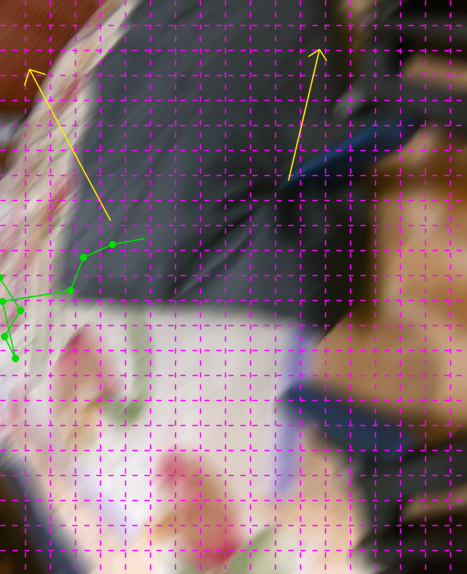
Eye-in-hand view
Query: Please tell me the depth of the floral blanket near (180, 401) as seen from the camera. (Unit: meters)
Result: 0.177 m
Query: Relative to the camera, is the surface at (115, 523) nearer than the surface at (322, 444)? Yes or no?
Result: No
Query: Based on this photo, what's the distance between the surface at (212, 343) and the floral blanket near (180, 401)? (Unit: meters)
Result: 0.043 m
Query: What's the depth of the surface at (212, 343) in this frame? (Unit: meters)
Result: 0.168 m
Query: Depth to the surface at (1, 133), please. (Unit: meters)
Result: 1.368 m
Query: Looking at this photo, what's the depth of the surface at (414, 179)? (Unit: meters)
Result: 0.100 m
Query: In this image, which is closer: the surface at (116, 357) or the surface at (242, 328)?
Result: The surface at (242, 328)
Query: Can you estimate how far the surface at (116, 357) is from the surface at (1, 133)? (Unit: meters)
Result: 2.021 m
